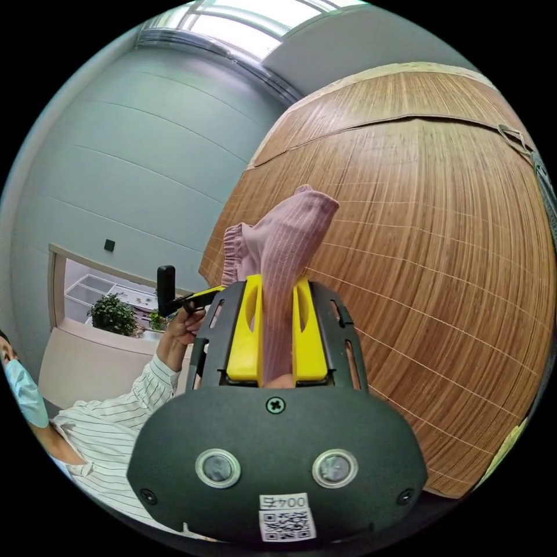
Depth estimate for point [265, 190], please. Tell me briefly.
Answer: Somewhere near 693 mm.
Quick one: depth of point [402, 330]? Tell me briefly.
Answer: It's 211 mm away.
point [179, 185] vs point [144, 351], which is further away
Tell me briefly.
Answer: It would be point [144, 351].
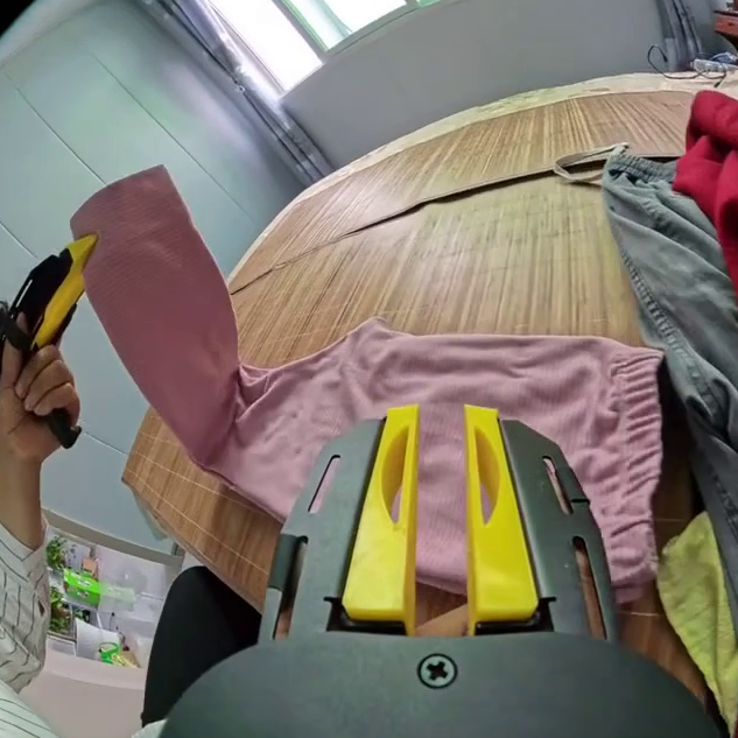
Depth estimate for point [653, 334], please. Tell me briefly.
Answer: Somewhere near 227 mm.
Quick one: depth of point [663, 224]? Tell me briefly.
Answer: It's 213 mm away.
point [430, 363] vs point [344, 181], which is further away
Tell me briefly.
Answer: It would be point [344, 181].
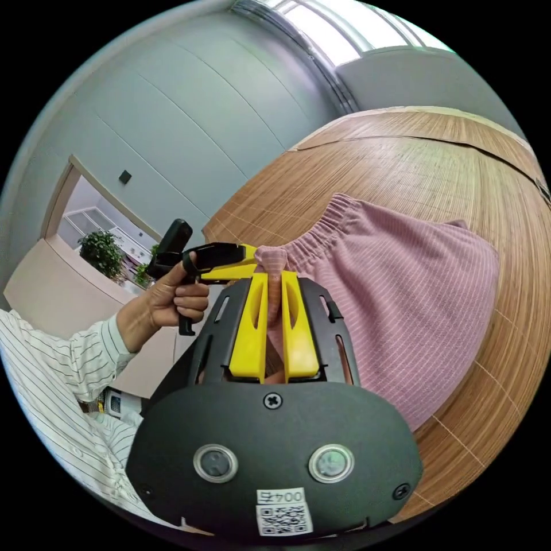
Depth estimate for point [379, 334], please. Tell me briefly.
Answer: Somewhere near 154 mm.
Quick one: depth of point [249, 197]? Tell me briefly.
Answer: It's 780 mm away.
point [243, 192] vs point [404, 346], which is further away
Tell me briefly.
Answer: It would be point [243, 192].
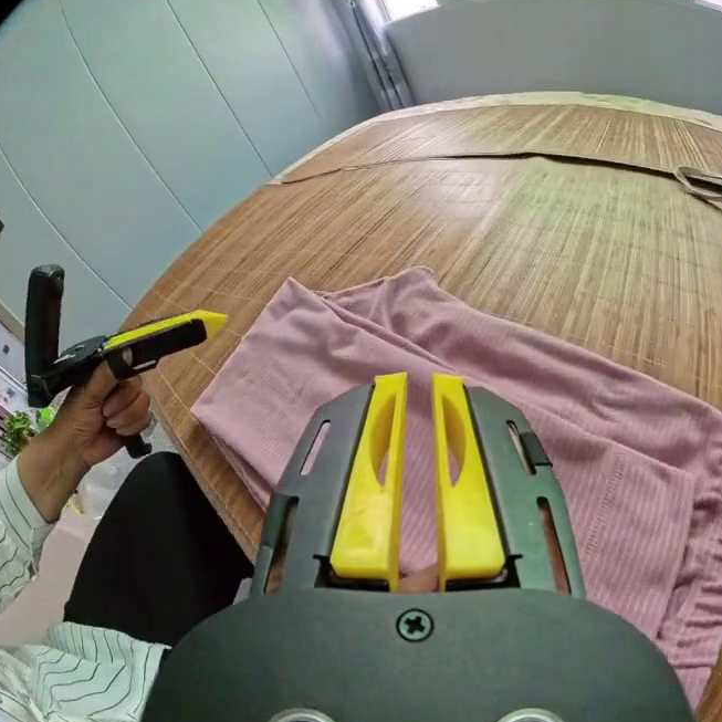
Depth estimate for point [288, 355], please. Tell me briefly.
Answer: Somewhere near 370 mm.
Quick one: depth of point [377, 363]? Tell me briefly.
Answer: It's 289 mm away.
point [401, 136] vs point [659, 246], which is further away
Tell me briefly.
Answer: It would be point [401, 136].
